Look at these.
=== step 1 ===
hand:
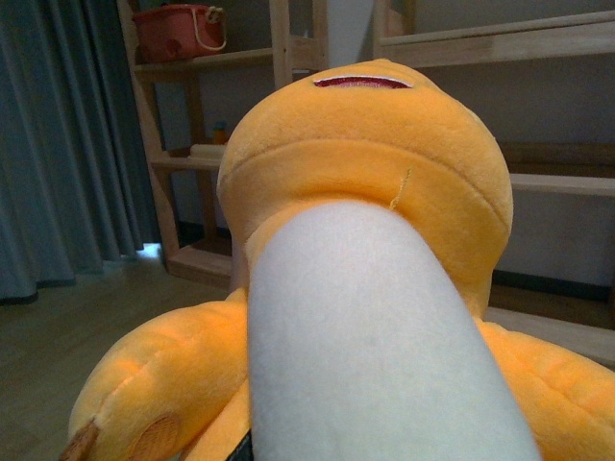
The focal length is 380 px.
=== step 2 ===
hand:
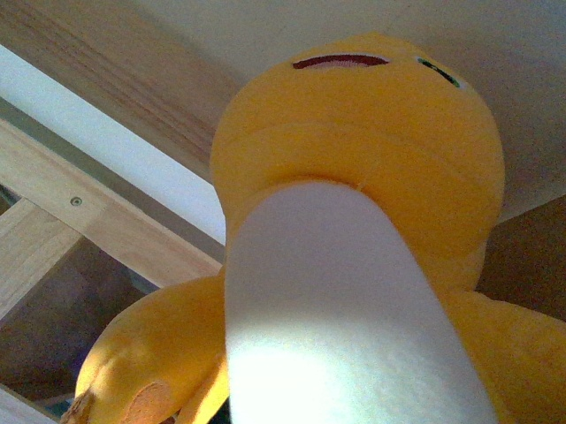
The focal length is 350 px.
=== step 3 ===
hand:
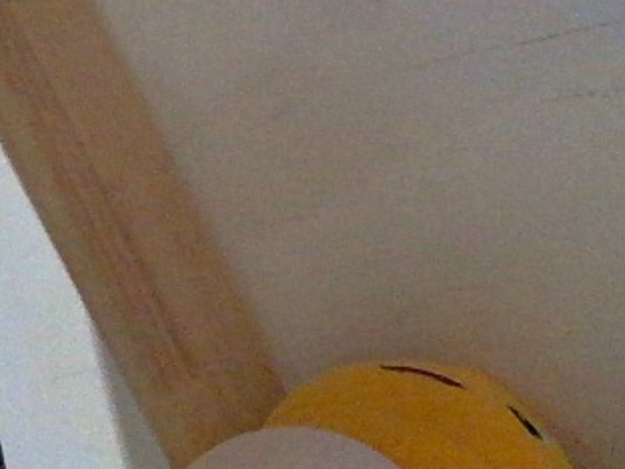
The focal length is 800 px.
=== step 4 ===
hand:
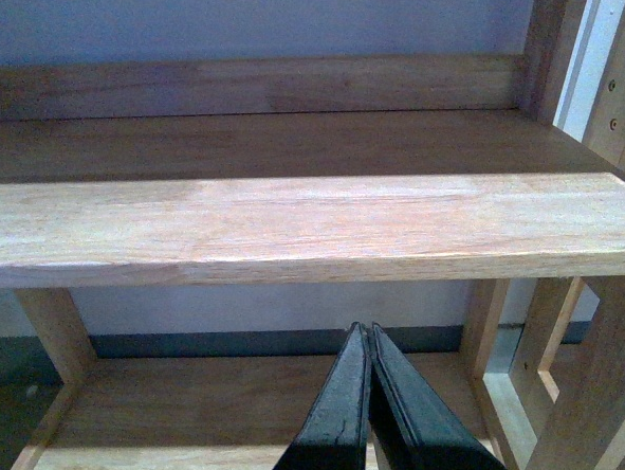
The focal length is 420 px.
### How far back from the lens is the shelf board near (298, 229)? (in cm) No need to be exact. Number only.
27

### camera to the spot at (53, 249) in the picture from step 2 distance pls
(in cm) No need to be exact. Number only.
45

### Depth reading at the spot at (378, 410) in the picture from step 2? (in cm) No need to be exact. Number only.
5

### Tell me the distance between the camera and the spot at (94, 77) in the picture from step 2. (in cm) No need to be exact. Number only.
22

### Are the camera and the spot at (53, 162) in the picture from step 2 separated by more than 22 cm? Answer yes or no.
Yes.

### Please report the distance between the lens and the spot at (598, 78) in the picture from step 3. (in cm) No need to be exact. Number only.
25

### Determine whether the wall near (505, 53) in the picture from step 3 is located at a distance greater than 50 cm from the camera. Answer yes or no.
No.

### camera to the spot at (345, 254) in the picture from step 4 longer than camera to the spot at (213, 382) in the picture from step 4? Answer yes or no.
No.

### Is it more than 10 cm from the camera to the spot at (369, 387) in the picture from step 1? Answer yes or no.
No.

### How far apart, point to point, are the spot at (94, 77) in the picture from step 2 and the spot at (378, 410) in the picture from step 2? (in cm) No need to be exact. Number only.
25

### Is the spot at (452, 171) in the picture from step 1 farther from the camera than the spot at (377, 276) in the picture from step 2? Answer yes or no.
Yes.

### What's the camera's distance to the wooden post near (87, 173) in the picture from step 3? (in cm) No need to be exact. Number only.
34

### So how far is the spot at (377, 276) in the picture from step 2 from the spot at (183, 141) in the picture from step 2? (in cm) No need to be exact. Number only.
18

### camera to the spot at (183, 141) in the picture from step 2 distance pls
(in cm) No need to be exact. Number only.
22

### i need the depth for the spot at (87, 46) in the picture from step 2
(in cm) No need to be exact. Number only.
23

